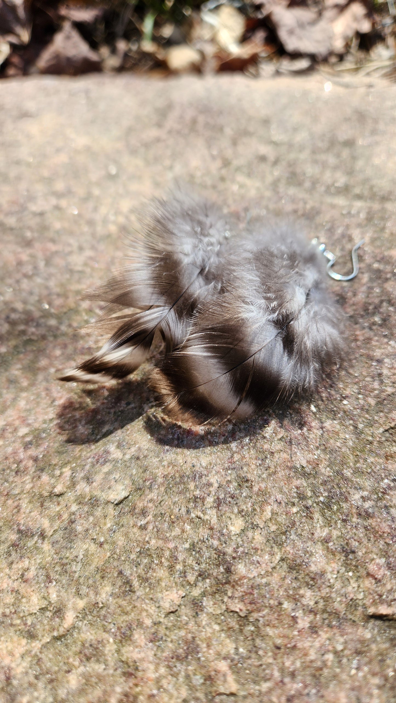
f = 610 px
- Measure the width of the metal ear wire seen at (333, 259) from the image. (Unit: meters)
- Maybe 0.013 m.
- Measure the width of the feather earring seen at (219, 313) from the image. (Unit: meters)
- Maybe 0.048 m.
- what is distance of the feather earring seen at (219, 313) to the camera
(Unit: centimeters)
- Around 13.7 cm.
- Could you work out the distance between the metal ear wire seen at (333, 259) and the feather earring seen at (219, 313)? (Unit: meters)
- They're about 0.047 m apart.
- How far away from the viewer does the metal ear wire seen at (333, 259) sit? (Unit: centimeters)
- Its depth is about 16.7 cm.
